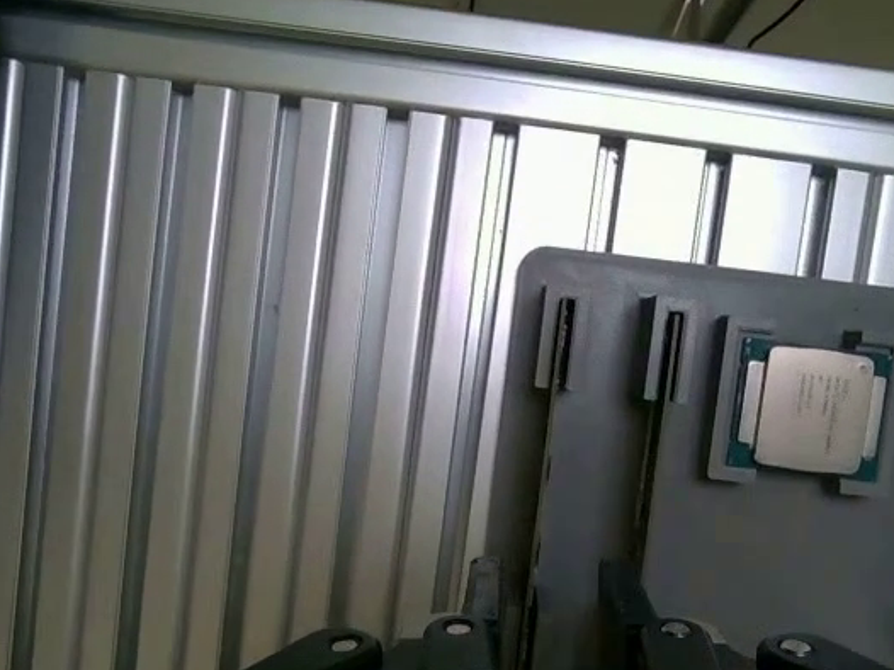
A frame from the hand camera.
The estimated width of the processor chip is 4.0 cm.
